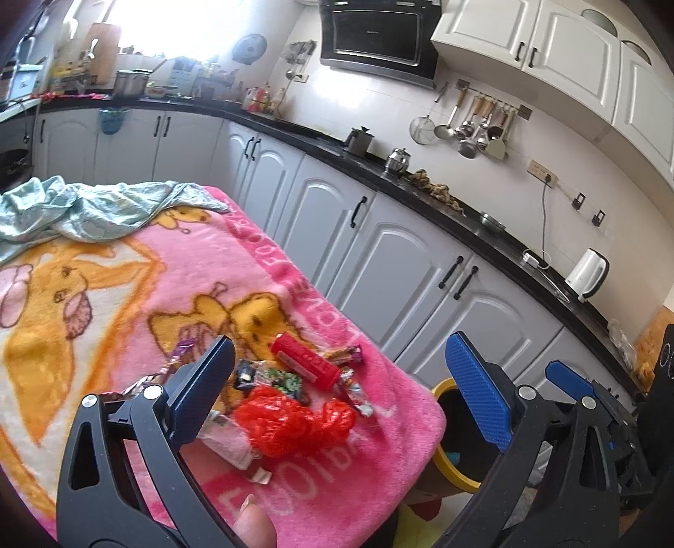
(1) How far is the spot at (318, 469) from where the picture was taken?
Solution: 21 cm
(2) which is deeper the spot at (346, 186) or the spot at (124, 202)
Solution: the spot at (346, 186)
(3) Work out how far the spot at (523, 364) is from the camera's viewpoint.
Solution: 65 cm
